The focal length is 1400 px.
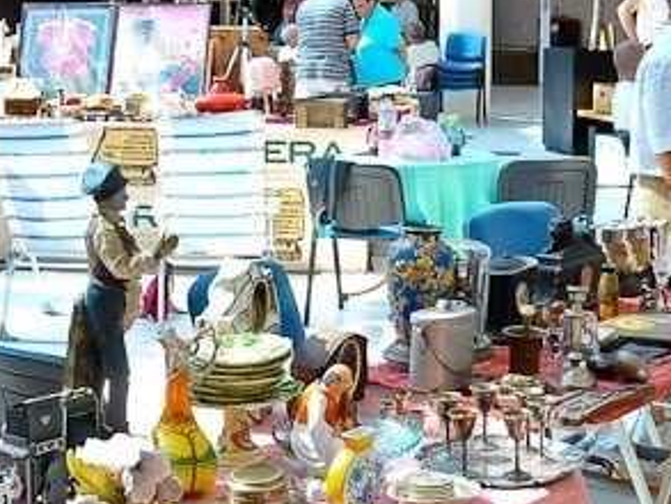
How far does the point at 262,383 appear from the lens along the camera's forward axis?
7.57 ft

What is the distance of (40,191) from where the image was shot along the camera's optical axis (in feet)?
20.1

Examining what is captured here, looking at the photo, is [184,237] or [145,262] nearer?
[145,262]

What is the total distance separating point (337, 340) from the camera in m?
2.68

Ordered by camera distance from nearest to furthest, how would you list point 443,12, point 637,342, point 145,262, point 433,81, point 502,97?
point 145,262, point 637,342, point 433,81, point 443,12, point 502,97

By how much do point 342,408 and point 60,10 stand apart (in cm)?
636

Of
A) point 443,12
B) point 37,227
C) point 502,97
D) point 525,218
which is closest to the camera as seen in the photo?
point 525,218

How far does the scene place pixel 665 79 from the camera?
13.6 ft

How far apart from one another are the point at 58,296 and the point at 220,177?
1066mm

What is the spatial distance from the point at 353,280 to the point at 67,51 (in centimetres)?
227

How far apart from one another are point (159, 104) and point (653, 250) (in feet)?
14.7

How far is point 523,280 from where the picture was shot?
3164 mm

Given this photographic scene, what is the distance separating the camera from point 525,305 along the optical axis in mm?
2994

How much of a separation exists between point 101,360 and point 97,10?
6.25 meters

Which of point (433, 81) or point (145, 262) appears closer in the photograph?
point (145, 262)

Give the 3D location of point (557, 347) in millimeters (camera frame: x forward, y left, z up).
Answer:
(2962, -468, -201)

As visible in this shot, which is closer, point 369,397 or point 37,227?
point 369,397

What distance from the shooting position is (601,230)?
351cm

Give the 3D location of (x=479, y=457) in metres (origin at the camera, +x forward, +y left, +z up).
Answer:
(2.41, -0.25, -0.35)

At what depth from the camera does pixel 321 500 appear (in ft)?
7.27

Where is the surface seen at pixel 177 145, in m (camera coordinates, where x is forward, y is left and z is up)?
(6.65, 0.76, 0.51)

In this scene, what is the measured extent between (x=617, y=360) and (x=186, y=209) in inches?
163

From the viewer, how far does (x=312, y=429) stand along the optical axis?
232 centimetres
